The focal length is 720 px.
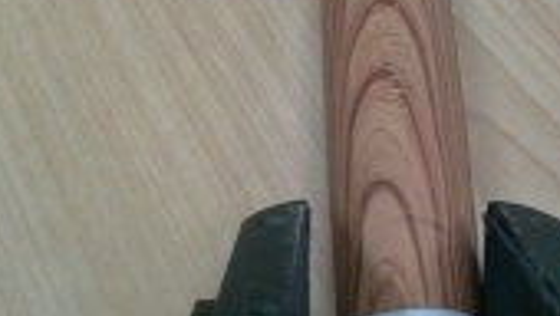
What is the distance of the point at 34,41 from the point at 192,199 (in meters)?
0.050

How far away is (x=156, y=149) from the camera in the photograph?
13.8 cm

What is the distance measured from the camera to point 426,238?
0.335ft

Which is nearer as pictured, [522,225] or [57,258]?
[522,225]

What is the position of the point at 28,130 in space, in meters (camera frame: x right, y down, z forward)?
(-0.048, -0.005, 0.144)

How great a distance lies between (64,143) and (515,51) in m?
0.088

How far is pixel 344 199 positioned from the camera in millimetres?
114

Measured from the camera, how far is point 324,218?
0.127m

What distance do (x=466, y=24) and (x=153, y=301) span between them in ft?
0.261

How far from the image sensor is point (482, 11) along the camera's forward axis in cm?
14.3

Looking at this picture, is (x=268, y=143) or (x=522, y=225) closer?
(x=522, y=225)

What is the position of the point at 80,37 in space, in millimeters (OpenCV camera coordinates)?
(-40, -24, 153)

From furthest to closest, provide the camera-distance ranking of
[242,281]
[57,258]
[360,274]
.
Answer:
1. [57,258]
2. [360,274]
3. [242,281]

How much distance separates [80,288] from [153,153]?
0.092 ft

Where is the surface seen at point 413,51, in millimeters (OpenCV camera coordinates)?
(23, -18, 123)

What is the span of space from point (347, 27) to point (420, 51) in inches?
0.55

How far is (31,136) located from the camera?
0.143 metres

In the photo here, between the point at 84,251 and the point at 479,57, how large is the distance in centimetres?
8.2

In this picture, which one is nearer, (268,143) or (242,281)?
(242,281)

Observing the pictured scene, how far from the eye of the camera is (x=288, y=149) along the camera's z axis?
134mm

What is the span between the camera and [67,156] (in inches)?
5.51

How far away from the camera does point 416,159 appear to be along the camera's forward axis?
11.2 cm

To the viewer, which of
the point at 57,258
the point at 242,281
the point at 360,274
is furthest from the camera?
the point at 57,258
